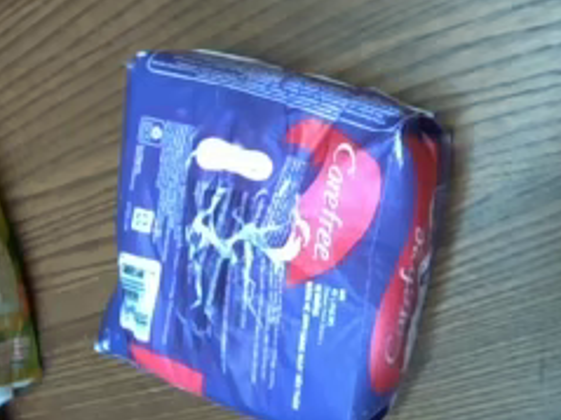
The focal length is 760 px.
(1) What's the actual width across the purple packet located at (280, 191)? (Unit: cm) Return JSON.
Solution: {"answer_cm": 12.1}
